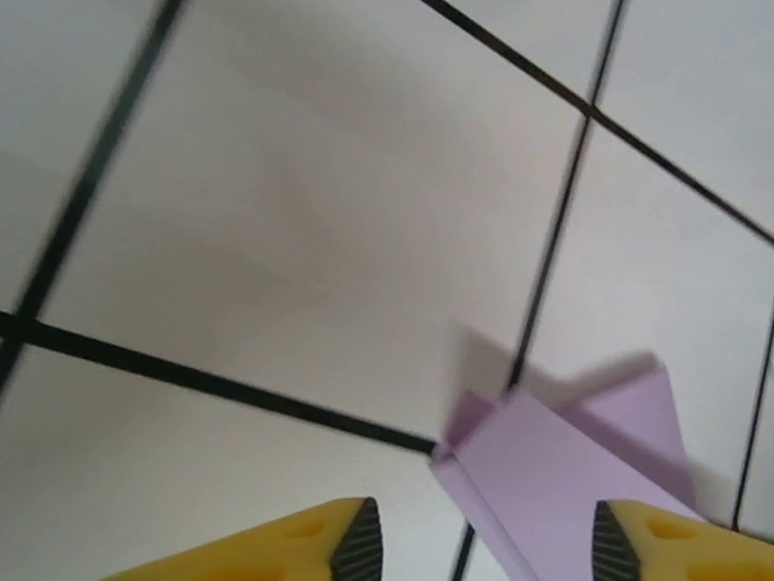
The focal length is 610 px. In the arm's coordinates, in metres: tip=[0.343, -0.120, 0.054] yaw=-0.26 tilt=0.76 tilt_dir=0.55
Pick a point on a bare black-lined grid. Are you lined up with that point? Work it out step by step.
Bare black-lined grid: at (19, 328)
Where the gripper would land if lowered straight down: (370, 473)
Error right in the picture ≈ -0.063 m
Error up in the picture ≈ 0.031 m
Picture right, in the arm's axes = (cos(yaw), sin(yaw)) = (cos(-0.26), sin(-0.26)) = (0.966, -0.257)
Picture up, in the arm's axes = (-sin(yaw), cos(yaw)) = (0.257, 0.966)
Move = error right × picture right + error up × picture up = -0.063 × (0.966, -0.257) + 0.031 × (0.257, 0.966) = (-0.053, 0.046) m
Target = tip + move = (0.343, -0.120) + (-0.053, 0.046) = (0.290, -0.074) m
Distance to move = √((-0.053)² + 0.046²) = 0.070 m
Lined up (within 0.02 m)? 0.070 ≥ 0.02, so no
